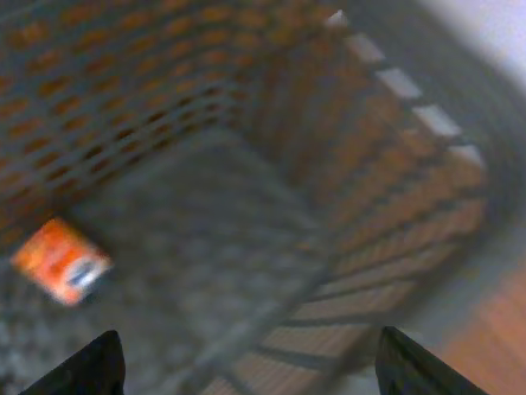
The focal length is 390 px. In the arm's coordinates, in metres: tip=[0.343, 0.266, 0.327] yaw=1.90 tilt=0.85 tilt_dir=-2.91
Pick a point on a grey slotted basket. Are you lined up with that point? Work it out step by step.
Grey slotted basket: pixel (295, 159)
Spot straight below the gripper: (218, 365)
Error right in the image ≈ 0.073 m
Error up in the image ≈ 0.207 m
Image right, in the arm's axes = (cos(yaw), sin(yaw)) = (cos(1.90), sin(1.90)) = (-0.323, 0.946)
Image up, in the arm's axes = (-sin(yaw), cos(yaw)) = (-0.946, -0.323)
Move = error right · image right + error up · image up = 0.073 · (-0.323, 0.946) + 0.207 · (-0.946, -0.323) = (-0.219, 0.002) m
Goal = tip + move = (0.343, 0.266) + (-0.219, 0.002) = (0.124, 0.268) m
Distance to move = √((-0.219)² + 0.002²) = 0.219 m
Lined up (within 0.02 m)? 0.219 ≥ 0.02, so no
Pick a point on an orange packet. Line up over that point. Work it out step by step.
Orange packet: pixel (58, 259)
Spot straight below the gripper: (218, 365)
Error right in the image ≈ -0.157 m
Error up in the image ≈ 0.093 m
Image right, in the arm's axes = (cos(yaw), sin(yaw)) = (cos(1.90), sin(1.90)) = (-0.323, 0.946)
Image up, in the arm's axes = (-sin(yaw), cos(yaw)) = (-0.946, -0.323)
Move = error right · image right + error up · image up = -0.157 · (-0.323, 0.946) + 0.093 · (-0.946, -0.323) = (-0.037, -0.179) m
Goal = tip + move = (0.343, 0.266) + (-0.037, -0.179) = (0.306, 0.087) m
Distance to move = √((-0.037)² + (-0.179)²) = 0.183 m
Lined up before moving (within 0.02 m)? 0.183 ≥ 0.02, so no
